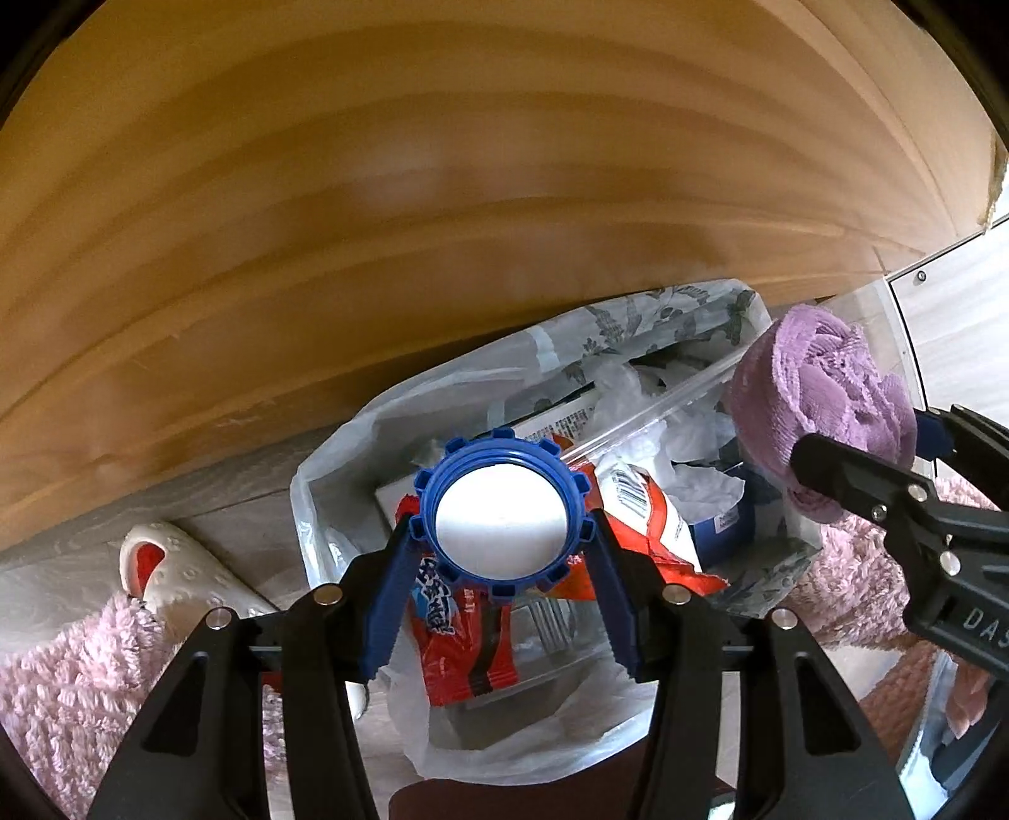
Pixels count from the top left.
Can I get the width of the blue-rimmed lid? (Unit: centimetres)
4.9 cm.
